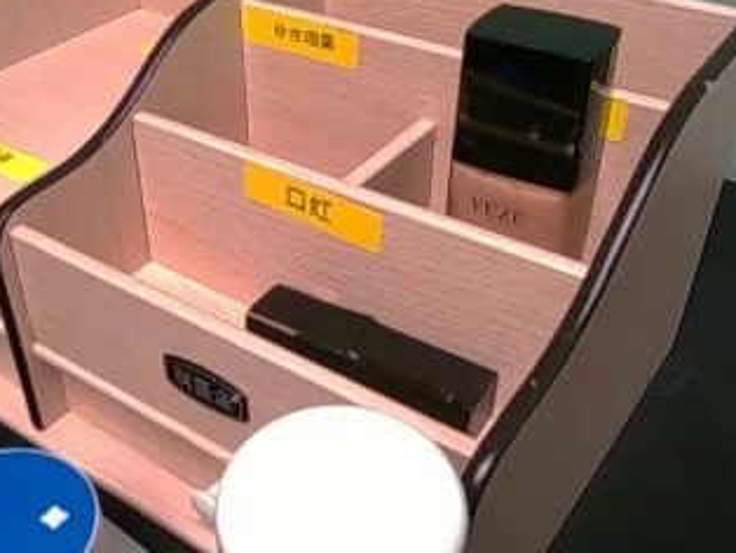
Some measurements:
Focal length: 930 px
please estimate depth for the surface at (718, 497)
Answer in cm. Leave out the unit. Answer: 31.4
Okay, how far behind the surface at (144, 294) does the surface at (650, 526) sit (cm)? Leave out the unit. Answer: 5.7
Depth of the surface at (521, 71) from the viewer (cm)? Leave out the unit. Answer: 25.0
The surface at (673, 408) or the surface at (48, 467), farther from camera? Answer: surface at (673, 408)
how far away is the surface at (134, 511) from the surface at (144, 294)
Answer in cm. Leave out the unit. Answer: 9.1
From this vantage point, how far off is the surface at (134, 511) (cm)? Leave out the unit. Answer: 29.9
